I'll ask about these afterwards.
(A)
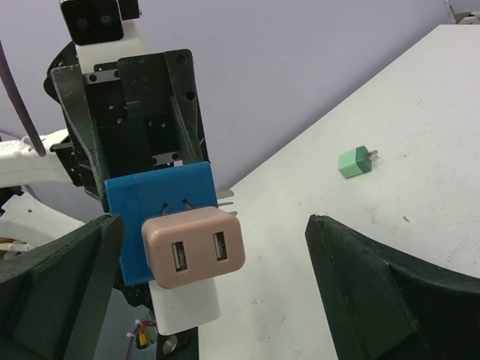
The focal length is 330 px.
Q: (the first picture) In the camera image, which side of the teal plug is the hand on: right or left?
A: left
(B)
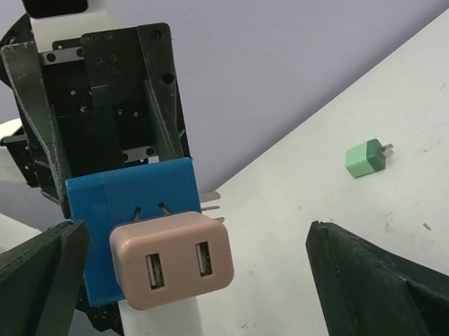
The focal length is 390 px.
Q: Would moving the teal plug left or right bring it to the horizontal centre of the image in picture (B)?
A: left
